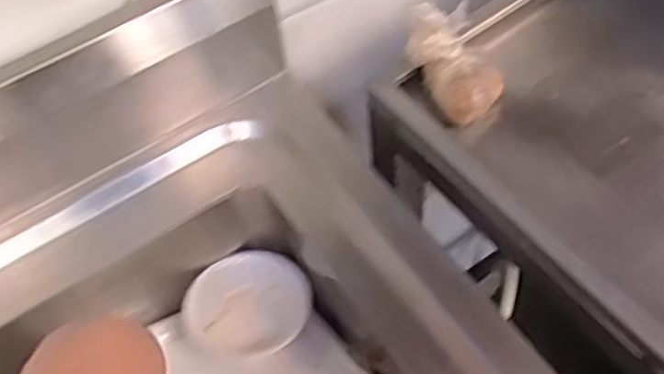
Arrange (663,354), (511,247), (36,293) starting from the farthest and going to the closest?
1. (36,293)
2. (511,247)
3. (663,354)

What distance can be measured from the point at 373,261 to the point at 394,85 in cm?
14.4

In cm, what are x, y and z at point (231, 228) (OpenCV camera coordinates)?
(-9.7, 4.1, 69.9)

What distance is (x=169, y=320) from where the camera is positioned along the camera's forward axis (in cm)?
69.4

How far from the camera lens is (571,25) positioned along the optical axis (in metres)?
0.629

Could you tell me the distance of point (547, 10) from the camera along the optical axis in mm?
645

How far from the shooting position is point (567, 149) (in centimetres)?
56.1

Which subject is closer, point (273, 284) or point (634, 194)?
point (634, 194)

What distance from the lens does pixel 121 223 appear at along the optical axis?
69.1cm

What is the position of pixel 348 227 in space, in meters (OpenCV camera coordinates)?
(0.014, 0.033, 0.593)

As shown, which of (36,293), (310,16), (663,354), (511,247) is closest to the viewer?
(663,354)

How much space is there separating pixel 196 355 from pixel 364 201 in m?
0.215

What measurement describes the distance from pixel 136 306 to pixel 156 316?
21mm

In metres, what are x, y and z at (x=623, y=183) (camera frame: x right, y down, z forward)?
(0.225, -0.003, 0.544)

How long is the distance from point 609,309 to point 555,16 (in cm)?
29.1

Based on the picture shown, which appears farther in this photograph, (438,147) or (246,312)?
(246,312)

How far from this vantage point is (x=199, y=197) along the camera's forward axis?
70.0 cm

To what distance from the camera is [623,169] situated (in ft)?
1.806

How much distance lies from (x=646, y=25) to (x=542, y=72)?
0.105 m

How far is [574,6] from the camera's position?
640mm

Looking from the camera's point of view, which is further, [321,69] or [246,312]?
[321,69]

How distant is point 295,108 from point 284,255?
0.145 metres

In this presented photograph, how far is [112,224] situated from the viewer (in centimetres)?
68.8
